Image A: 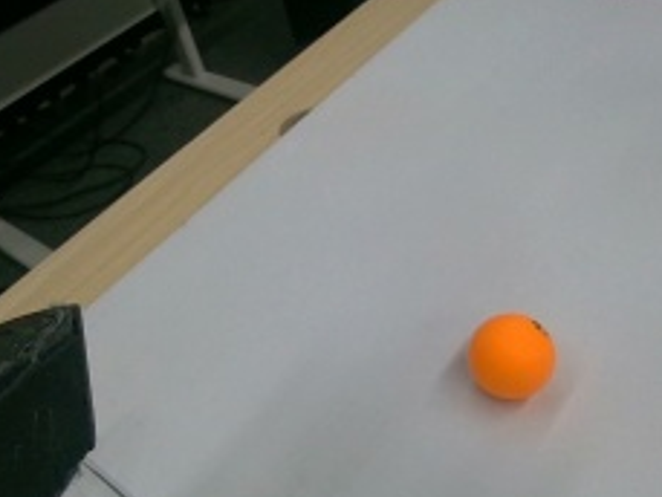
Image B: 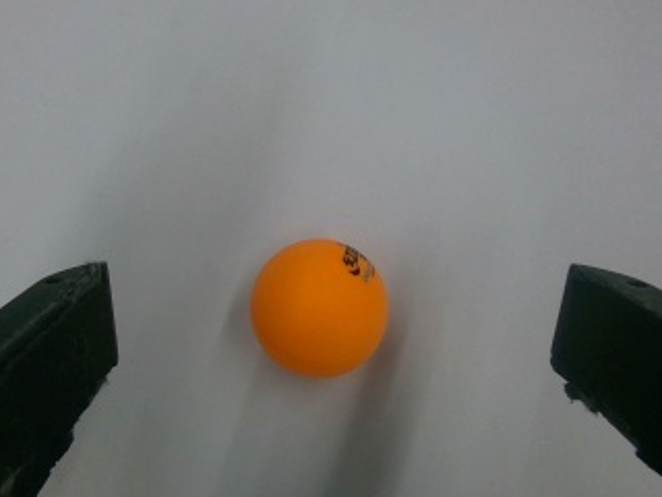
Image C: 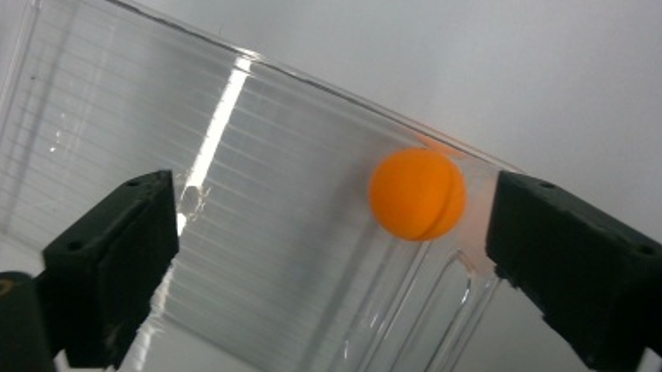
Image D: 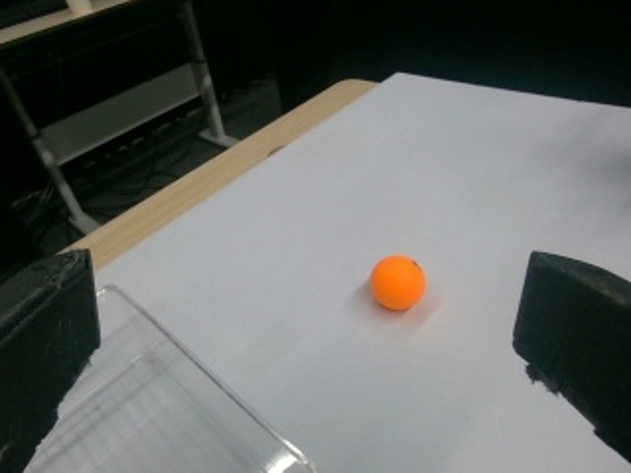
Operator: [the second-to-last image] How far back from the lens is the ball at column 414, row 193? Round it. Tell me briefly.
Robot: About 6 inches from the camera.
